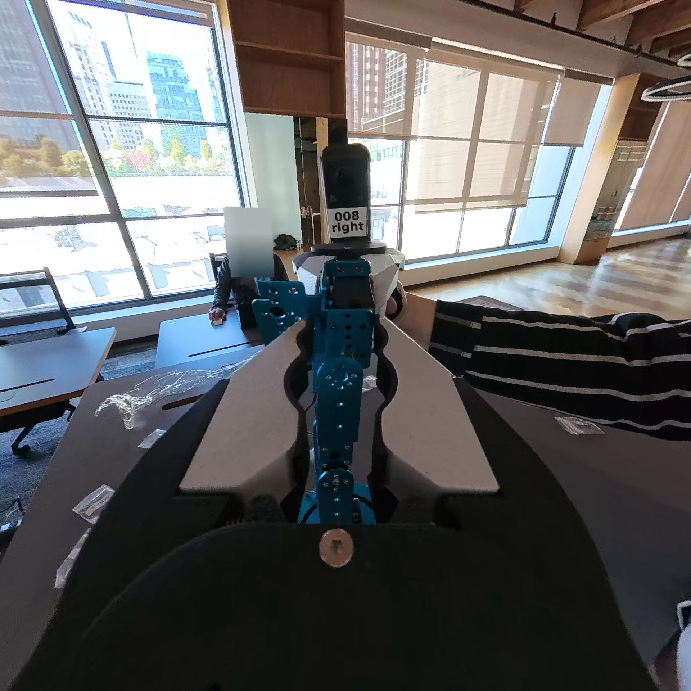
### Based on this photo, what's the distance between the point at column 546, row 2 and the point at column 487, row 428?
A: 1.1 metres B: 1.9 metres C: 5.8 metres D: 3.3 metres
C

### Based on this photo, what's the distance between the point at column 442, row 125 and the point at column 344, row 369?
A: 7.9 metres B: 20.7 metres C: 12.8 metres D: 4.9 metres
D

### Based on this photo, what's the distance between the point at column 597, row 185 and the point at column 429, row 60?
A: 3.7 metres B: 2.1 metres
A

